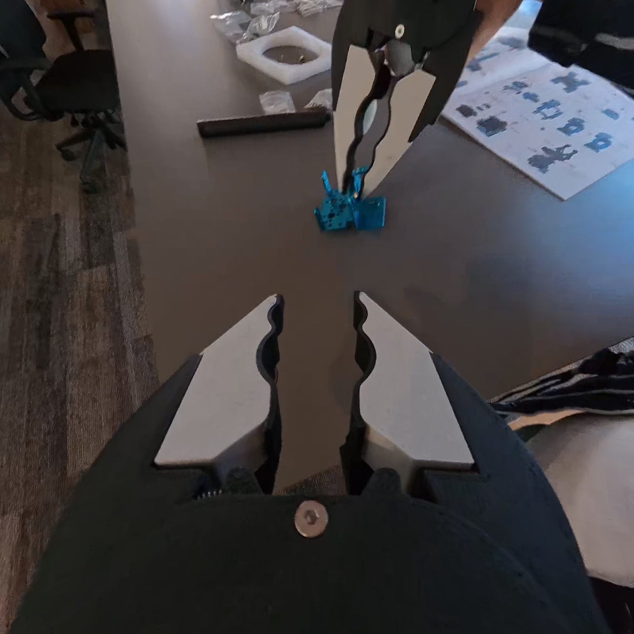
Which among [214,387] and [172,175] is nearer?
[214,387]

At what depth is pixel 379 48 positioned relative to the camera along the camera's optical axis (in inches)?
8.06

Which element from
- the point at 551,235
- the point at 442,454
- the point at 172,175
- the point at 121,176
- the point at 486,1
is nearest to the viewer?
the point at 442,454

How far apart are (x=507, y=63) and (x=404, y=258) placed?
42.2 cm

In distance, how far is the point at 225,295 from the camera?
0.792 feet

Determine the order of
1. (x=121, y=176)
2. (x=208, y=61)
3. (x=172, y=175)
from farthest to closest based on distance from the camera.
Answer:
(x=121, y=176), (x=208, y=61), (x=172, y=175)

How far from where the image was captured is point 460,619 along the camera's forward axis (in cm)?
3.8

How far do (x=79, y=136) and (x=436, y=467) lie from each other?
2579 mm

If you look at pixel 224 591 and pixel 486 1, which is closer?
pixel 224 591

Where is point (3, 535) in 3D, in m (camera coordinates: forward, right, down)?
(0.991, -1.097, 0.770)

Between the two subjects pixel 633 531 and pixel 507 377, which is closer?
pixel 633 531

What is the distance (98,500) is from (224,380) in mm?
37

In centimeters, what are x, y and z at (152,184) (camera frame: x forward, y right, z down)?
(30.4, -17.4, -13.9)

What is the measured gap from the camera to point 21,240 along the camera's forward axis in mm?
1625

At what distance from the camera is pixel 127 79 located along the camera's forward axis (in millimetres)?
403

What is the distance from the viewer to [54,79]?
150.0cm

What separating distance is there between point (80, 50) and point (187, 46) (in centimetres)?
199.1

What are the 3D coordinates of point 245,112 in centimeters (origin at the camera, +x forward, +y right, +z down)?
(37.3, -9.2, -26.5)

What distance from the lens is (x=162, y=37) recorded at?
0.467 metres

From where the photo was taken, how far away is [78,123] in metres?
1.593

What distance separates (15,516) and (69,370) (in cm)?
54.4

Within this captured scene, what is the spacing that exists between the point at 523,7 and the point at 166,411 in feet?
3.068

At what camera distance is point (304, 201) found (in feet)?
0.977
